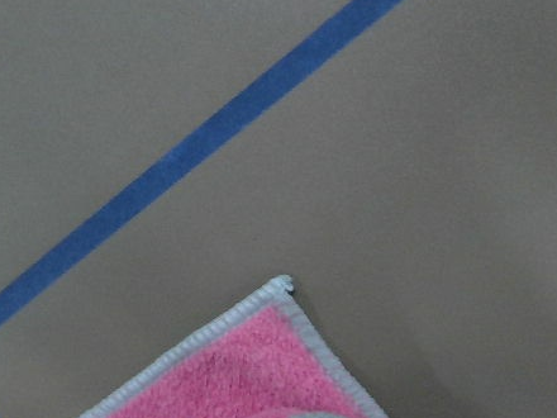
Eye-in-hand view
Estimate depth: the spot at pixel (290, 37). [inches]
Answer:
7.3in
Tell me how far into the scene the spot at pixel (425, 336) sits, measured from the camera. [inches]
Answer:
7.5in
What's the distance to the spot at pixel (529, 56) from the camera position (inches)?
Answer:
6.9in
